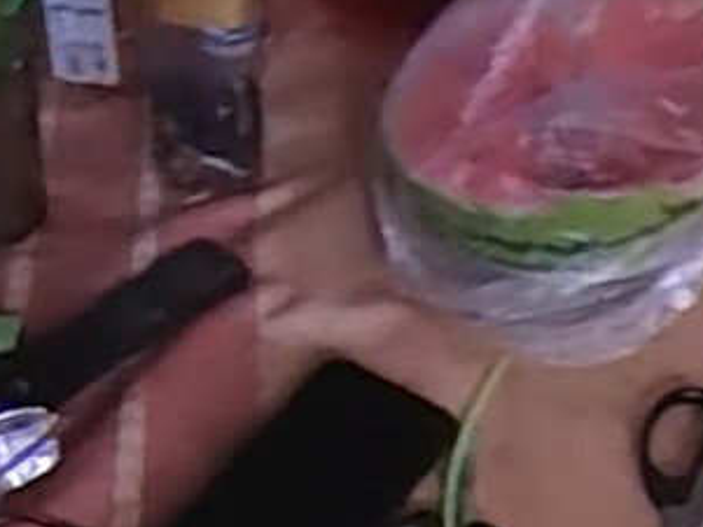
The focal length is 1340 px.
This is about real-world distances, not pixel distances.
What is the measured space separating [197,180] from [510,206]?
0.223 meters

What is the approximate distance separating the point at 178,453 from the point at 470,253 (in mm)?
164

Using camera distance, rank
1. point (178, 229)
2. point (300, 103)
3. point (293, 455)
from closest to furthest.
point (293, 455)
point (178, 229)
point (300, 103)

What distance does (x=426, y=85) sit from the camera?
0.648 meters

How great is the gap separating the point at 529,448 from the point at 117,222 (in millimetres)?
255

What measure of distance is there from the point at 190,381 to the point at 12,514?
0.112 metres

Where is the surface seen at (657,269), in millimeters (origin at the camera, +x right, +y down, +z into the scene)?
(136, 3, 614)

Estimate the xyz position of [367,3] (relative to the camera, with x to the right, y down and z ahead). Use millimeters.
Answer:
(10, -161, 829)

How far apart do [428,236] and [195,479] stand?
0.157 metres

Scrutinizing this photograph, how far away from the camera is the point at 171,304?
2.249 ft

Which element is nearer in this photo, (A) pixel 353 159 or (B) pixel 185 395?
(B) pixel 185 395

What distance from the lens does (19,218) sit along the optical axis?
73.2cm

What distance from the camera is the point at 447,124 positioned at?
0.632 metres

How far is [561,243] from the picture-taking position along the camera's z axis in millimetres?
598

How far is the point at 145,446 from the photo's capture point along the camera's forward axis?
0.621 metres

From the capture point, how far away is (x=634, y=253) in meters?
0.603

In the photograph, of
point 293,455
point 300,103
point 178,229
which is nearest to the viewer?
point 293,455

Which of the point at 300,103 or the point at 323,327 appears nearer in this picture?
the point at 323,327

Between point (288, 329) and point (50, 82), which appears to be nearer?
point (288, 329)

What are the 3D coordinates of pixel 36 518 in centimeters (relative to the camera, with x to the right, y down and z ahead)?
(-13.9, 11.3, 58.1)

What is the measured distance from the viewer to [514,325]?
0.634 m

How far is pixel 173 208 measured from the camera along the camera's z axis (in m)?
0.737

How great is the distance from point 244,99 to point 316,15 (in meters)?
0.122
